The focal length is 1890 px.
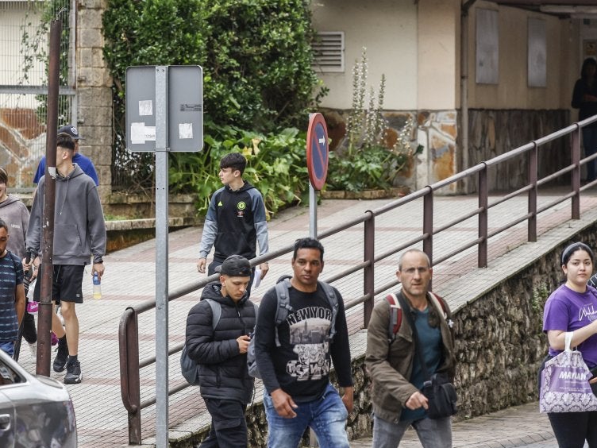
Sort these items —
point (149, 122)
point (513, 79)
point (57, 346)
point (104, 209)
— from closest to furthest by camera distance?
point (149, 122), point (57, 346), point (104, 209), point (513, 79)

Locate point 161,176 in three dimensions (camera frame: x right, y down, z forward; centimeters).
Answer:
(-92, -32, 1265)

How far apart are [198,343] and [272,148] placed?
1256 centimetres

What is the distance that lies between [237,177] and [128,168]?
8199mm

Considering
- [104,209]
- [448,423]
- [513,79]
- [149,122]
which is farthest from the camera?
[513,79]

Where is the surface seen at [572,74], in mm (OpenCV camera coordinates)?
(4400, -2400, 30263)

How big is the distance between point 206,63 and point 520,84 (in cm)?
632

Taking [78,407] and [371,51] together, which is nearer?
[78,407]

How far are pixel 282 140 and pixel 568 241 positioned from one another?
4.82 meters

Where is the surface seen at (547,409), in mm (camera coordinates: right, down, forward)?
(1391, 1035, 10602)

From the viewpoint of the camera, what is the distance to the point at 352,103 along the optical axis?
82.2 feet

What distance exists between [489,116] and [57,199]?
40.5 feet

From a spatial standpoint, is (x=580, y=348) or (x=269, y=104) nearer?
(x=580, y=348)

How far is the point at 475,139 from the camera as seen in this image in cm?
2568

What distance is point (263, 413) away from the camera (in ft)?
46.2

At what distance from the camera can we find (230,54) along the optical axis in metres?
23.3

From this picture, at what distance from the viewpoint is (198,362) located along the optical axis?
35.7ft

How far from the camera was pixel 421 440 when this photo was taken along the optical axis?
9.76m

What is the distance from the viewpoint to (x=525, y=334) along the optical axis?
18.8 metres

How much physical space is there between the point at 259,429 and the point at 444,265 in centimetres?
509

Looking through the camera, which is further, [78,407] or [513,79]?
[513,79]

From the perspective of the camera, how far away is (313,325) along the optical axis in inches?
397

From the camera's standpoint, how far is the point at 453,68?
24.9m
